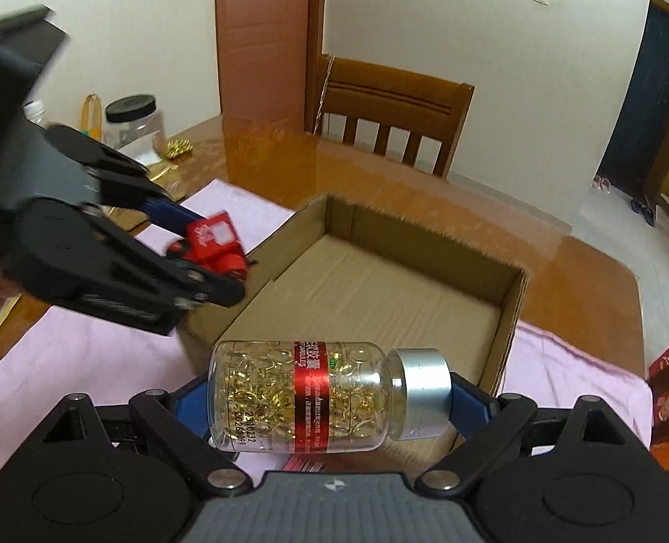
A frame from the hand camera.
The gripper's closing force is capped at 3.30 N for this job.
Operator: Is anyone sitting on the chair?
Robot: No, it's empty.
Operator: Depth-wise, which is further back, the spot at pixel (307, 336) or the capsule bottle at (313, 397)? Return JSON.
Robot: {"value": "spot at pixel (307, 336)"}
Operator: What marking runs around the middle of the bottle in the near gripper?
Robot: A red label band with a dark panel and pale writing
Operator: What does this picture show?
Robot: A black gripper holds a clear bottle of golden capsules near an open cardboard box on a wooden table, while another gripper at the left holds a small red object.
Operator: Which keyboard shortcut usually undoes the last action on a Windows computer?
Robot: Ctrl+Z
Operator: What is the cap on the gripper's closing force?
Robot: 3.30 N
